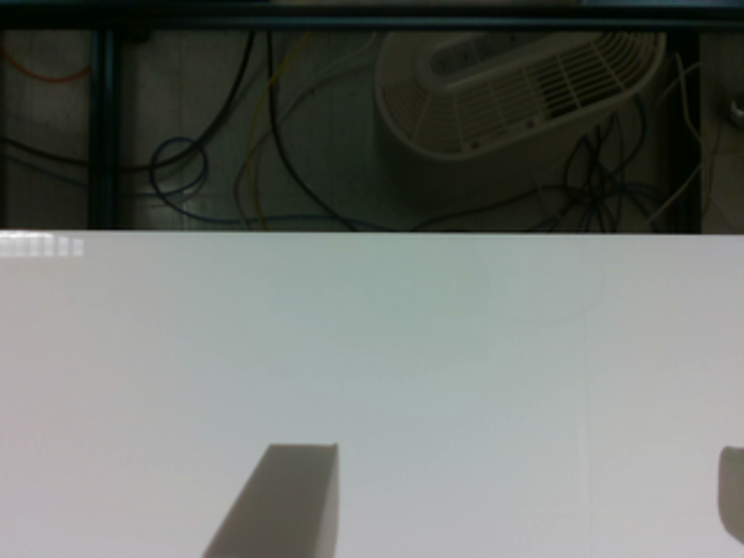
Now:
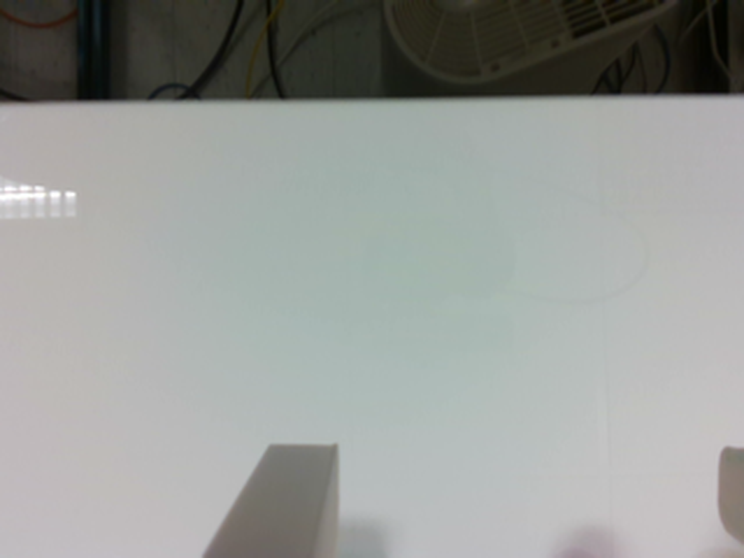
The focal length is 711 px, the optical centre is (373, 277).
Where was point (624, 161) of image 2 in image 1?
[552, 297]
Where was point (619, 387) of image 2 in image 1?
[544, 485]
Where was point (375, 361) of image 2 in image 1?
[345, 460]
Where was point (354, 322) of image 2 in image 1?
[329, 427]
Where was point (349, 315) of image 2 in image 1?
[325, 421]
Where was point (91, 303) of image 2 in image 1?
[114, 408]
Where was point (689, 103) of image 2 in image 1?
[605, 251]
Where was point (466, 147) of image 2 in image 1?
[423, 283]
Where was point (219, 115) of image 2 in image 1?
[223, 253]
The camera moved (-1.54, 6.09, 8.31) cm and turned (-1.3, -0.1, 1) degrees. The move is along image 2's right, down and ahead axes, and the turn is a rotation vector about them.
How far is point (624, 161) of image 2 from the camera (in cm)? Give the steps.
Same point in image 1: (552, 297)
Lens distortion: small
Without the rotation = (552, 297) rotated by (1.3, 0.1, -1) degrees = (553, 278)
Parallax in y = 278 − 161 = 117 px
Pixels from centre = 278 − 277 = 1 px
Depth = (focal length × move down − pixels from centre × move ahead) ÷ parallax = (711 × 6.09 − 1 × 8.31) ÷ 117 = (4329.99 − 8.31) ÷ 117 = 4321.68 ÷ 117 = 36.9 cm
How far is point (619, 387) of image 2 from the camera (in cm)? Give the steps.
Same point in image 1: (544, 485)
Lens distortion: small
Without the rotation = (544, 485) rotated by (1.3, 0.1, -1) degrees = (548, 465)
Parallax in y = 465 − 387 = 78 px
Pixels from centre = 465 − 277 = 188 px
Depth = (focal length × move down − pixels from centre × move ahead) ÷ parallax = (711 × 6.09 − 188 × 8.31) ÷ 78 = (4329.99 − 1562.28) ÷ 78 = 2767.71 ÷ 78 = 35.5 cm
